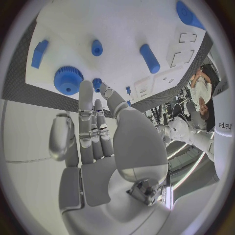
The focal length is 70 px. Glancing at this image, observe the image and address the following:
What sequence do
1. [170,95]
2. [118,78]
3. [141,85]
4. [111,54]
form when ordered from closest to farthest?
[111,54], [118,78], [141,85], [170,95]

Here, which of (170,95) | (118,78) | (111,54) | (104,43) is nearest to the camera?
(104,43)

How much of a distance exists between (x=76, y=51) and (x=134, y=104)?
0.360 m

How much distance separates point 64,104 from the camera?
191 mm

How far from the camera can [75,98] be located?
0.177m

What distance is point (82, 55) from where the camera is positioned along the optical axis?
3.00 inches

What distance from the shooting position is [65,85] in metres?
0.097

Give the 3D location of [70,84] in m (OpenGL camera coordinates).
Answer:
(-0.082, 0.049, -0.100)

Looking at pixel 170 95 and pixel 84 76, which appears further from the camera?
pixel 170 95

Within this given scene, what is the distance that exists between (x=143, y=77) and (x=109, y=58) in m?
0.117

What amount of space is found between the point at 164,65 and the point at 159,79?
0.058 metres

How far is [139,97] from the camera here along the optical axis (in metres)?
0.277

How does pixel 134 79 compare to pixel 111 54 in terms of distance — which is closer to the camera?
pixel 111 54

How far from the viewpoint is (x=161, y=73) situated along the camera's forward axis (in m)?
0.156

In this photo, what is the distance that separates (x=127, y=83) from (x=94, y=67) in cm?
10.6

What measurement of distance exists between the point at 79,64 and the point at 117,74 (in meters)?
0.082

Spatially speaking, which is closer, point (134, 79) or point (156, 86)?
point (134, 79)

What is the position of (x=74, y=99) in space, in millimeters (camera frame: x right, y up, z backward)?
(-130, 46, -187)

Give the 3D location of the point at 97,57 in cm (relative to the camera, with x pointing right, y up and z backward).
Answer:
(-2.8, 7.8, -8.8)

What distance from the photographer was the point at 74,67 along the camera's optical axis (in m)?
0.092

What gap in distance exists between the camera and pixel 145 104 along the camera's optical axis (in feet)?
1.472

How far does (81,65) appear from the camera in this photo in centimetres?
9.5
